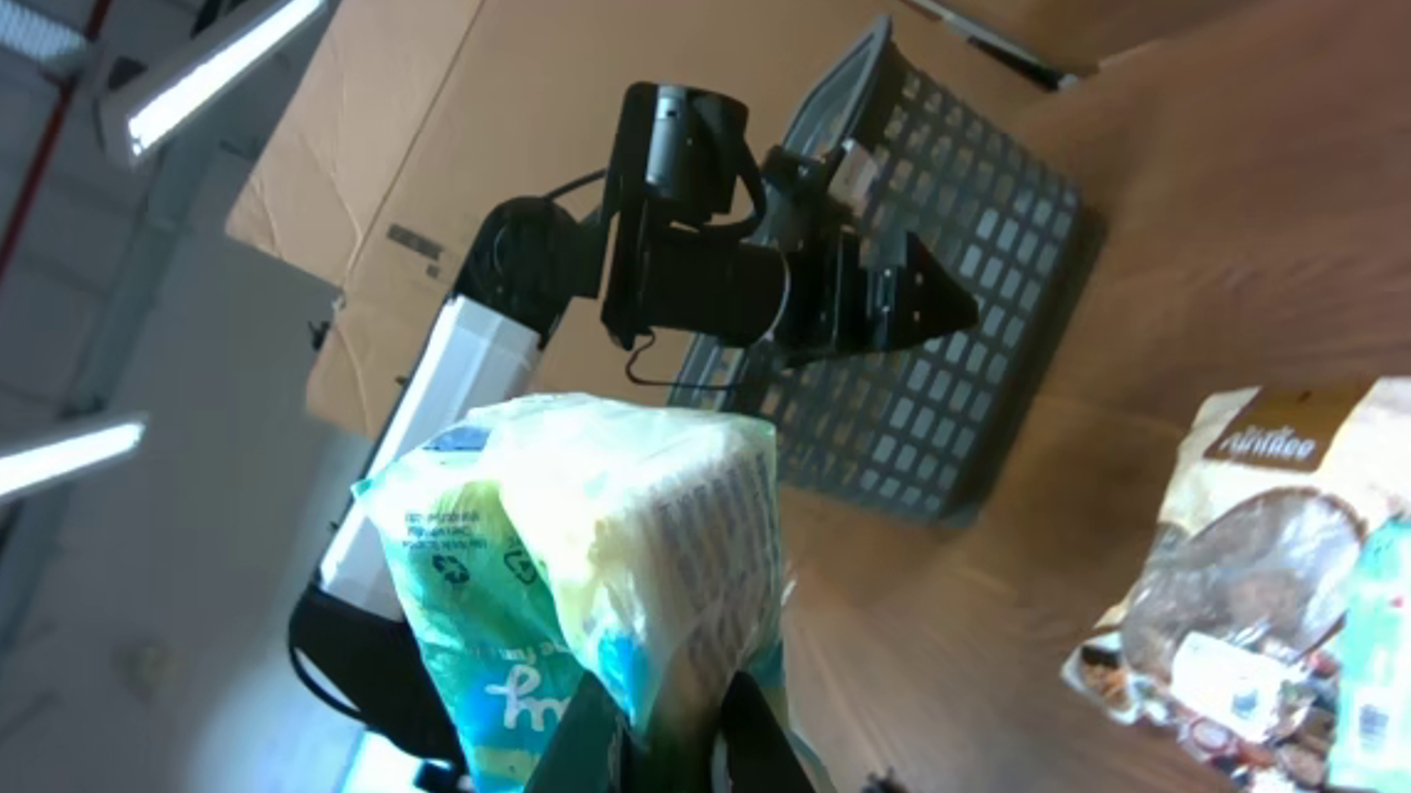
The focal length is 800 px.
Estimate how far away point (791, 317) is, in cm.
45.9
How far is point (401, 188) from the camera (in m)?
0.95
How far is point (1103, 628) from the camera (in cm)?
49.7
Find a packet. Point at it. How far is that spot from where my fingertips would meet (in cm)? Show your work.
Where the fingertips would meet: pixel (693, 710), depth ≈ 9.5 cm
Packet: pixel (1308, 460), depth ≈ 42.7 cm
Ahead = object depth − fingertip depth = 42.7 − 9.5 = 33.2 cm
Right of the fingertips ≈ 33.0 cm
Down from the fingertips ≈ -1.1 cm
Total distance = √(ahead² + right² + down²) = √(33.2² + 33.0² + (-1.1)²) = 46.8 cm
